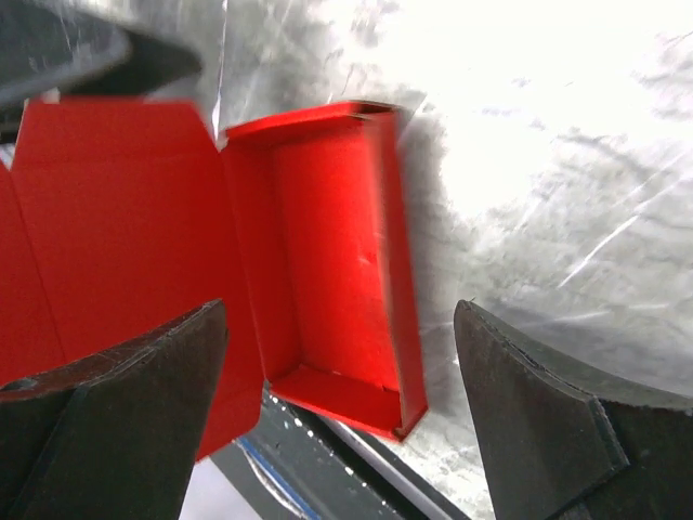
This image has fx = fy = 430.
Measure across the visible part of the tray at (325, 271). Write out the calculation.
Actual size ≈ 13.5 cm
Edges: (35, 275), (411, 280)
Size in the image = √((411 - 35)² + (280 - 275)²) = 376 px
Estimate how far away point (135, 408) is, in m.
0.087
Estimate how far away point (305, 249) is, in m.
0.205
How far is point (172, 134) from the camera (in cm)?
17.1
